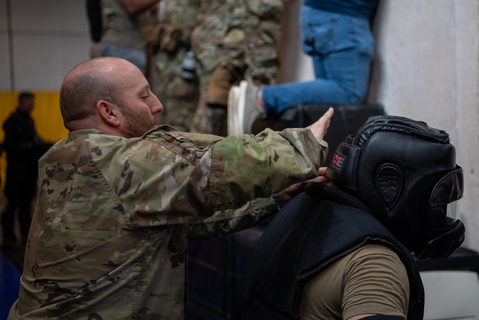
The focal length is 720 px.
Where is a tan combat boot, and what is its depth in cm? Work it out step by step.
Position in the image: (219, 87)
Opposite edges: (214, 106), (223, 66)
Apparent size = sqrt((223 - 214)**2 + (106 - 66)**2) = 41 px
Physical size ~ 17.4 cm
Depth = focal length * physical size / apparent size = 720 * 17.4 / 41 = 305.6 cm
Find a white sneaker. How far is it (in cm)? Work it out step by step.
Position in the image: (242, 108)
Opposite edges: (238, 136), (245, 80)
Apparent size = sqrt((245 - 238)**2 + (136 - 80)**2) = 56 px
Physical size ~ 21.7 cm
Depth = focal length * physical size / apparent size = 720 * 21.7 / 56 = 279.0 cm
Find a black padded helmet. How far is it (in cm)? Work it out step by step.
Position in the image: (404, 181)
Opposite edges: (361, 127), (458, 246)
Apparent size = sqrt((458 - 361)**2 + (246 - 127)**2) = 154 px
Physical size ~ 36.6 cm
Depth = focal length * physical size / apparent size = 720 * 36.6 / 154 = 171.1 cm
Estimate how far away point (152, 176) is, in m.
1.68
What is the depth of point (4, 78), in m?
4.46
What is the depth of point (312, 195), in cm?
181.1
